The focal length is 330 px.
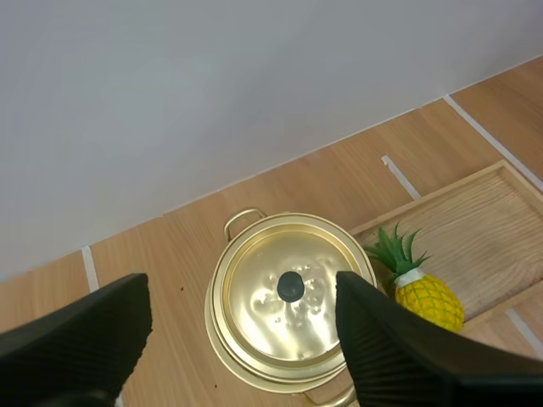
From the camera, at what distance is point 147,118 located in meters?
0.324

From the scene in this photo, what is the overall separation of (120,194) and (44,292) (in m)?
0.176

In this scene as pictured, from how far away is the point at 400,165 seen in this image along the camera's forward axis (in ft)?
1.622

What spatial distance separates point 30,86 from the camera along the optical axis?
251 millimetres

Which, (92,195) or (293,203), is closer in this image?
(92,195)

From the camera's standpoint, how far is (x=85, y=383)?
0.260 feet

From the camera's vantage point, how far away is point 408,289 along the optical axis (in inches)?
13.77

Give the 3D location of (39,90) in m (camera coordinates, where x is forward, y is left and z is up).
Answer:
(0.256, 0.187, 0.089)

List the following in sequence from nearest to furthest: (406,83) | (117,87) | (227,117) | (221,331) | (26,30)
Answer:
1. (26,30)
2. (117,87)
3. (221,331)
4. (227,117)
5. (406,83)

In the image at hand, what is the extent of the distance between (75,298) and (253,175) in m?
0.290

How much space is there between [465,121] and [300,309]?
417 millimetres

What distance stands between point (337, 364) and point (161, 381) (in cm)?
20.7

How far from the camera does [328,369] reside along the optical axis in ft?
0.984

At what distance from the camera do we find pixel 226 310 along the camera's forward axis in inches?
13.31

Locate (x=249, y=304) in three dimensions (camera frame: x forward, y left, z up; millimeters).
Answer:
(337, 28, -104)

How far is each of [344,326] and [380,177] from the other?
1.345ft

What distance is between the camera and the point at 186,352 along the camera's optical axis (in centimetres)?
38.5

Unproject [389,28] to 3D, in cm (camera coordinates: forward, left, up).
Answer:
(36.6, -12.6, 19.6)

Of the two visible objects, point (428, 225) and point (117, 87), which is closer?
point (117, 87)

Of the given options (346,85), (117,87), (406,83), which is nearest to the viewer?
(117,87)

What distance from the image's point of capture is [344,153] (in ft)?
1.677

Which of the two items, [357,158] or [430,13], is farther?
[357,158]

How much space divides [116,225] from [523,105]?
2.163 ft
